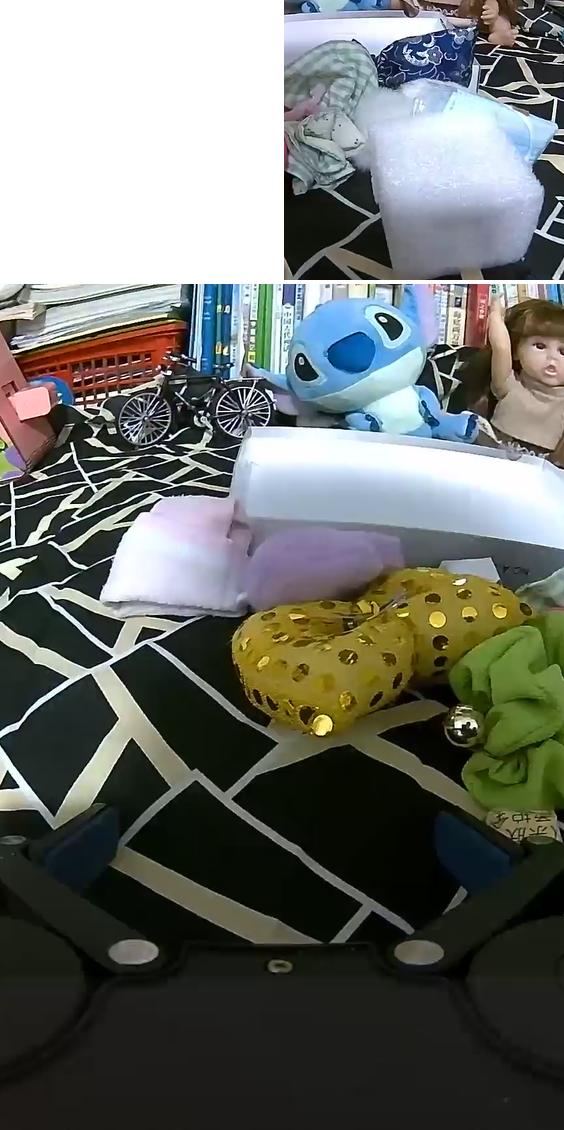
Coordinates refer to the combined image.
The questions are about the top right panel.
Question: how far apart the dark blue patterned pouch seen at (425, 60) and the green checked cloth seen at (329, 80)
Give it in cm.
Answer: 6.7 cm

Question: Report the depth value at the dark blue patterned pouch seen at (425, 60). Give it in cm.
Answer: 24.1 cm

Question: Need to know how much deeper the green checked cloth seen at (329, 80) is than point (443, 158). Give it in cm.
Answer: 5.5 cm

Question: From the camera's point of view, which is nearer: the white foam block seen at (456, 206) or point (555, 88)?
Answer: The white foam block seen at (456, 206)

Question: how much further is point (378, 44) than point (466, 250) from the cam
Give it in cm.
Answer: 28.0 cm

